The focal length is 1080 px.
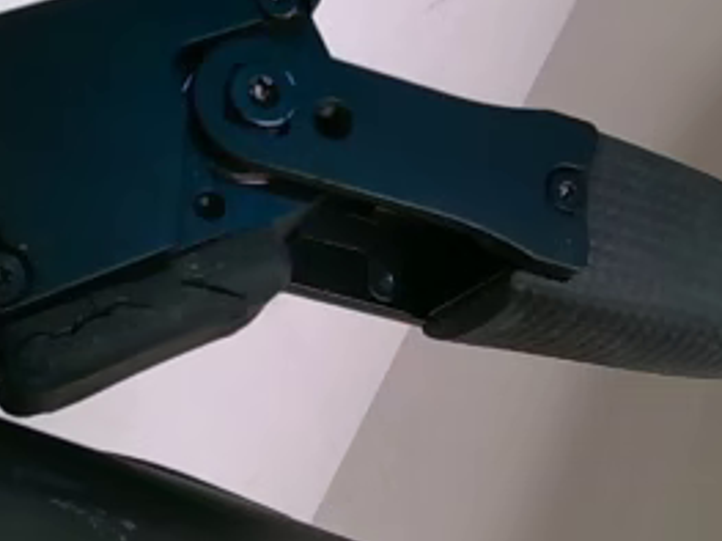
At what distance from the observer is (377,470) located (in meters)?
0.89

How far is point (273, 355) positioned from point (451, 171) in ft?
1.61

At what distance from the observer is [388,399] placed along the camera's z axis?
2.969 ft

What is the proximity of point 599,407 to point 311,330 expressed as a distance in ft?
1.39

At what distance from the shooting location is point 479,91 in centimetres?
73.9

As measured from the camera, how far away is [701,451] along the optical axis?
35.67 inches

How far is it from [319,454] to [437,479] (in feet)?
0.88

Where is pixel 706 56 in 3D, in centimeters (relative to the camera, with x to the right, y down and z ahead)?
(36.0, -22.3, 113.4)

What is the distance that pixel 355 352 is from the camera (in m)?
0.69

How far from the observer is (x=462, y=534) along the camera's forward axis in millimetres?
927

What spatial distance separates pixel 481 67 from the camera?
731 mm

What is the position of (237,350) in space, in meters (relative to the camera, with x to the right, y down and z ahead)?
(-0.062, 0.040, 0.538)

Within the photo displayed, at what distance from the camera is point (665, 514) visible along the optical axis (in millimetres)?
891

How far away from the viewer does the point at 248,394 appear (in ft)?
1.86

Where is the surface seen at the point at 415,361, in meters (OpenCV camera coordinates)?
(0.047, 0.078, 0.934)
